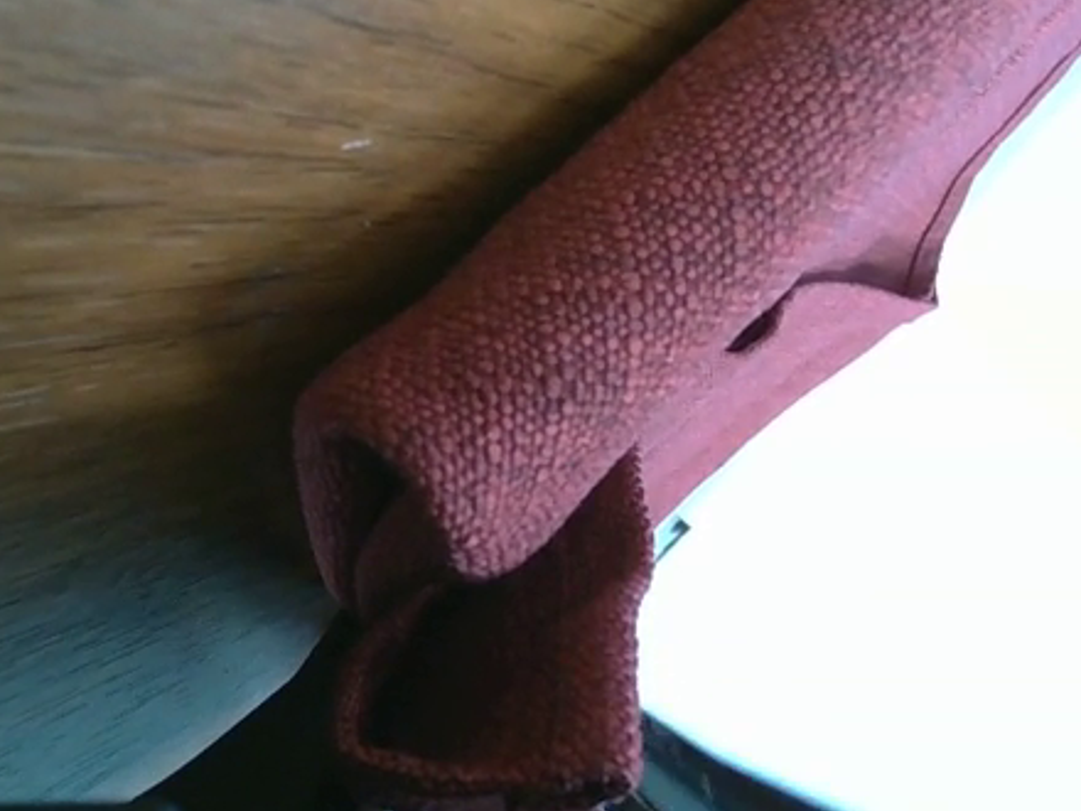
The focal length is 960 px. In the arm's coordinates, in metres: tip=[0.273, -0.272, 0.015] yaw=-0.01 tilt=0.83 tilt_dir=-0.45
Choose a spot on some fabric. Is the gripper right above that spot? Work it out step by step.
Fabric: at (745, 232)
Going straight down, the gripper lands at: (374, 586)
Error right in the image ≈ 0.027 m
Error up in the image ≈ 0.085 m
Image right, in the arm's axes = (cos(yaw), sin(yaw)) = (cos(-0.01), sin(-0.01)) = (1.000, -0.010)
Image up, in the arm's axes = (-sin(yaw), cos(yaw)) = (0.010, 1.000)
Move = error right * image right + error up * image up = 0.027 * (1.000, -0.010) + 0.085 * (0.010, 1.000) = (0.028, 0.085) m
Target = tip + move = (0.273, -0.272) + (0.028, 0.085) = (0.301, -0.187) m
Length of the move = sqrt(0.028^2 + 0.085^2) = 0.089 m
Lined up (within 0.02 m)? 0.089 >= 0.02, so no
